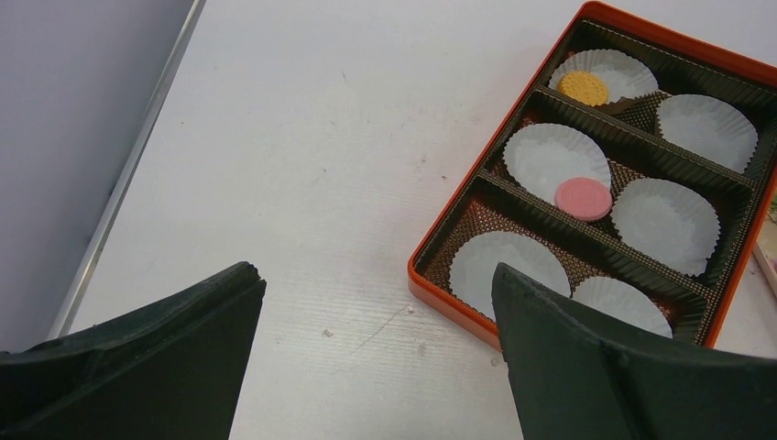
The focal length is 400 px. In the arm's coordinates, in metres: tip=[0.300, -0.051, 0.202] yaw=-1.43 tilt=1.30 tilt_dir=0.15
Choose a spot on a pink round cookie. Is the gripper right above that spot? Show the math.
Pink round cookie: pixel (584, 199)
Spot straight below the gripper: (390, 339)
Gap right in the image ≈ 0.168 m
Gap up in the image ≈ 0.114 m
Image right, in the arm's axes = (cos(yaw), sin(yaw)) = (cos(-1.43), sin(-1.43)) = (0.140, -0.990)
Image up, in the arm's axes = (-sin(yaw), cos(yaw)) = (0.990, 0.140)
Move = gap right × image right + gap up × image up = 0.168 × (0.140, -0.990) + 0.114 × (0.990, 0.140) = (0.136, -0.150) m
Goal = tip + move = (0.300, -0.051) + (0.136, -0.150) = (0.436, -0.201) m
Length of the move = √(0.136² + (-0.150)²) = 0.202 m
Lined up (within 0.02 m)? 0.202 ≥ 0.02, so no
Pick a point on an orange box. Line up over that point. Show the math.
Orange box: pixel (694, 68)
Spot straight below the gripper: (390, 339)
Gap right in the image ≈ 0.280 m
Gap up in the image ≈ 0.233 m
Image right, in the arm's axes = (cos(yaw), sin(yaw)) = (cos(-1.43), sin(-1.43)) = (0.140, -0.990)
Image up, in the arm's axes = (-sin(yaw), cos(yaw)) = (0.990, 0.140)
Move = gap right × image right + gap up × image up = 0.280 × (0.140, -0.990) + 0.233 × (0.990, 0.140) = (0.270, -0.245) m
Goal = tip + move = (0.300, -0.051) + (0.270, -0.245) = (0.570, -0.296) m
Length of the move = √(0.270² + (-0.245)²) = 0.365 m
Lined up already (within 0.02 m)? 0.365 ≥ 0.02, so no
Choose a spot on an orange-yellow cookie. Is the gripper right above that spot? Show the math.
Orange-yellow cookie: pixel (581, 86)
Spot straight below the gripper: (390, 339)
Gap right in the image ≈ 0.186 m
Gap up in the image ≈ 0.233 m
Image right, in the arm's axes = (cos(yaw), sin(yaw)) = (cos(-1.43), sin(-1.43)) = (0.140, -0.990)
Image up, in the arm's axes = (-sin(yaw), cos(yaw)) = (0.990, 0.140)
Move = gap right × image right + gap up × image up = 0.186 × (0.140, -0.990) + 0.233 × (0.990, 0.140) = (0.257, -0.152) m
Goal = tip + move = (0.300, -0.051) + (0.257, -0.152) = (0.557, -0.203) m
Length of the move = √(0.257² + (-0.152)²) = 0.299 m
Lined up (within 0.02 m)? 0.299 ≥ 0.02, so no
